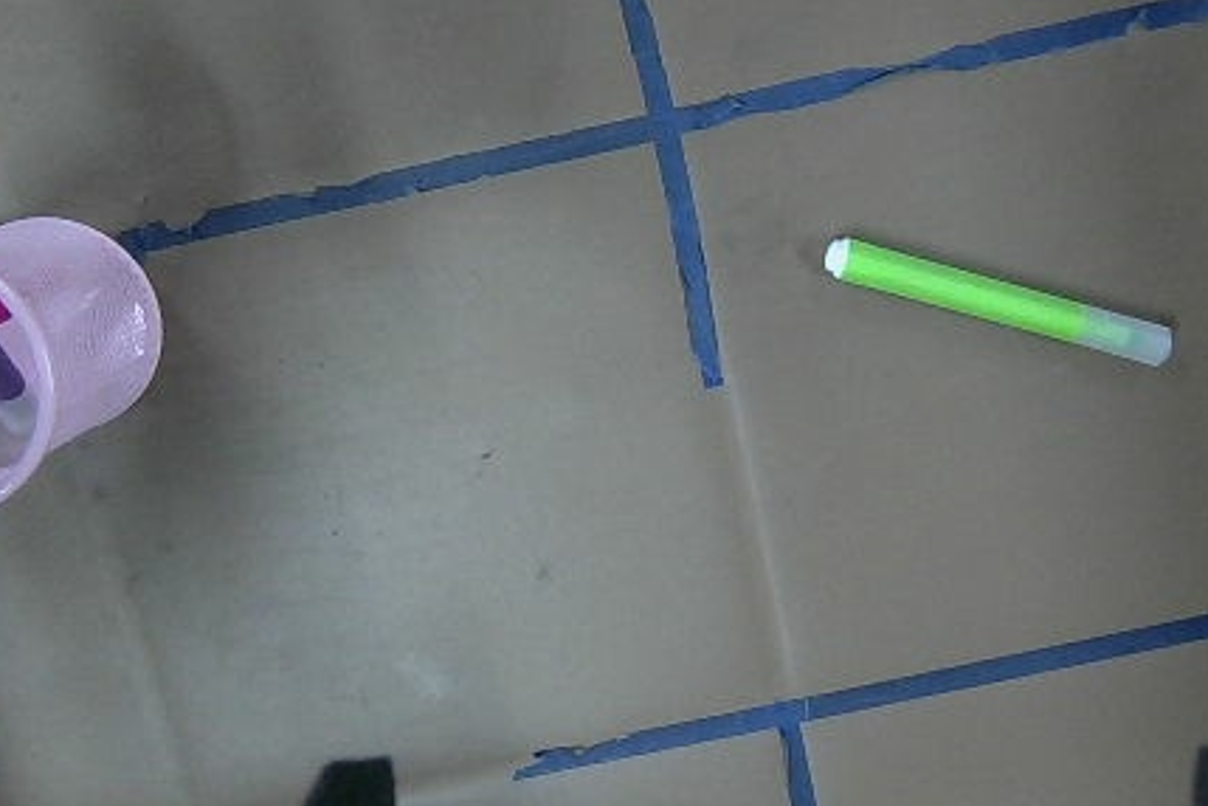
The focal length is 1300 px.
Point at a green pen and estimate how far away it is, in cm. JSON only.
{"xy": [899, 274], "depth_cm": 48.4}
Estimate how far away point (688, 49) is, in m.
0.481
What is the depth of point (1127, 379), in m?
0.503
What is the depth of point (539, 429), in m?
0.503
